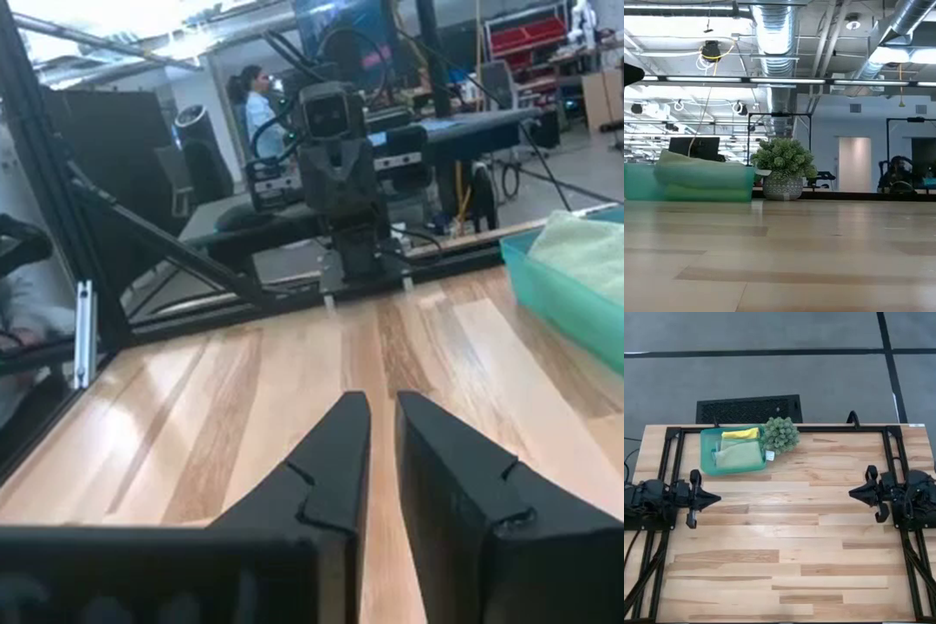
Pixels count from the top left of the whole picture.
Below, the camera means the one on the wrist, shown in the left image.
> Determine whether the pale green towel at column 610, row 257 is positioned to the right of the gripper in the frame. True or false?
True
